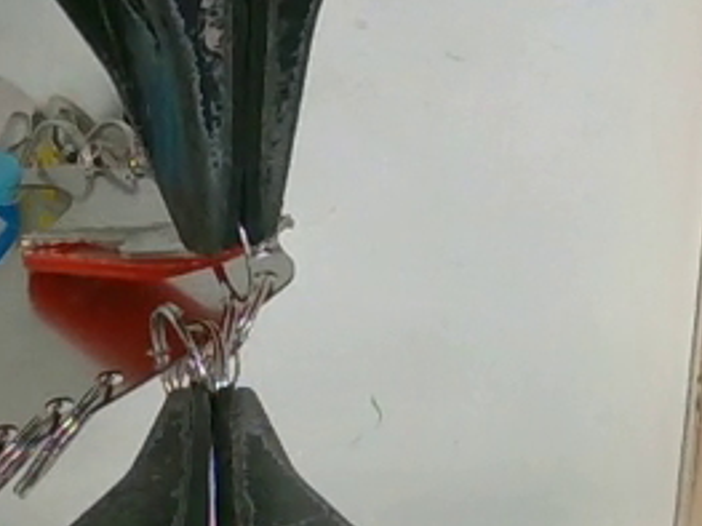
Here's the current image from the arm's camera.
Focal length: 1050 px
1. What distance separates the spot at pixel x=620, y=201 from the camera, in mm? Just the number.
430
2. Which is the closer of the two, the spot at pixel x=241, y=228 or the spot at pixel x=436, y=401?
spot at pixel x=241, y=228
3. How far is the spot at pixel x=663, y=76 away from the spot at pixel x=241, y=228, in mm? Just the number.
340
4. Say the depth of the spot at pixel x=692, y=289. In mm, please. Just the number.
468
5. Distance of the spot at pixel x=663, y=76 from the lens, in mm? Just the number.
446
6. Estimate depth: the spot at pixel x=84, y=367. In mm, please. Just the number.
163
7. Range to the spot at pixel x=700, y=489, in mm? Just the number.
461
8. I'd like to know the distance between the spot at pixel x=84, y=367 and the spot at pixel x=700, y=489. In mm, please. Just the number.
363
